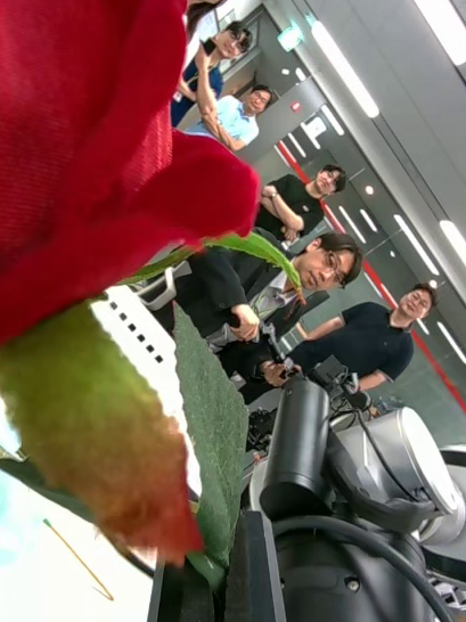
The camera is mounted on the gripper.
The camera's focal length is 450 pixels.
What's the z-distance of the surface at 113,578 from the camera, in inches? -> 20 inches.
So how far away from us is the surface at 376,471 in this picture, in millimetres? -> 255 millimetres.
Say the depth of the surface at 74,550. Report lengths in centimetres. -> 48 centimetres.
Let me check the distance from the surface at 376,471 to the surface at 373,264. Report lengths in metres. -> 5.39 metres.
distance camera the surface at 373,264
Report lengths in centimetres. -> 537 centimetres.
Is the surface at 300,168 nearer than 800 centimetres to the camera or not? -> Yep.
